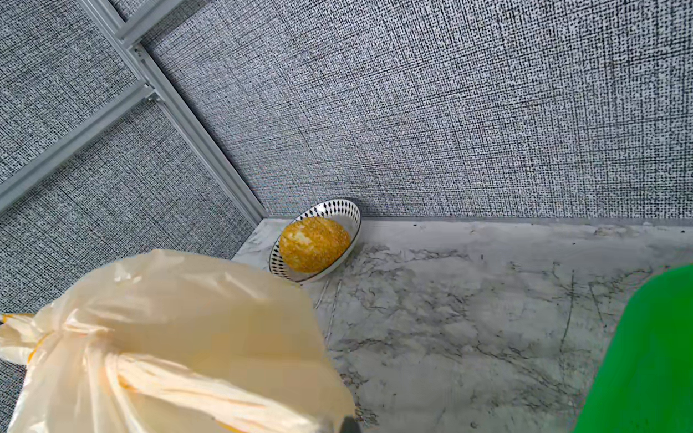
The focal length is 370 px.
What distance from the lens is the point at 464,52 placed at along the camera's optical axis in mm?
448

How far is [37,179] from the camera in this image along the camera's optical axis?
67.8 cm

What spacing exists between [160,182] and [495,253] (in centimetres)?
73.9

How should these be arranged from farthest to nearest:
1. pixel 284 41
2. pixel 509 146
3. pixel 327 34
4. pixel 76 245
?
pixel 76 245 → pixel 284 41 → pixel 327 34 → pixel 509 146

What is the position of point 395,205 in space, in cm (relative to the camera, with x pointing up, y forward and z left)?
(1.8, 69.0, -8.9)

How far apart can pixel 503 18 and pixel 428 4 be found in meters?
0.09

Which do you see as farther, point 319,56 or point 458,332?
point 319,56

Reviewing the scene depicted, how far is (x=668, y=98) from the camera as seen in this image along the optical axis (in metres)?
0.36

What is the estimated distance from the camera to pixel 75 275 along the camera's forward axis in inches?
29.16

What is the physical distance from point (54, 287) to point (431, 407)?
2.408 ft

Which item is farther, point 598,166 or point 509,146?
point 509,146

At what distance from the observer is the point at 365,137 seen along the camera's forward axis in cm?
62.5

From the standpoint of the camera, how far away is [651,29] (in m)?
0.34

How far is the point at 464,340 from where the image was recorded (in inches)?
18.52

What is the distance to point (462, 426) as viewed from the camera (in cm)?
39.9

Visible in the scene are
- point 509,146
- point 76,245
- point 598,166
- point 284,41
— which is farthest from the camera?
point 76,245

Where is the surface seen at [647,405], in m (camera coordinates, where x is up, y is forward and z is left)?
(-0.142, 0.298, -0.243)

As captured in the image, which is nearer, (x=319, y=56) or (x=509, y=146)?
(x=509, y=146)

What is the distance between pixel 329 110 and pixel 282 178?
0.27 m

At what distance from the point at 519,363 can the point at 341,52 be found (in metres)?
0.45

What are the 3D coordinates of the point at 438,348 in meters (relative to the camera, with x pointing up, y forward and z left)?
(-0.160, 0.479, -0.119)

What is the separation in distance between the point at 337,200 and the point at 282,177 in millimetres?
169

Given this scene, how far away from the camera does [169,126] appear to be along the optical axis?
0.88 metres
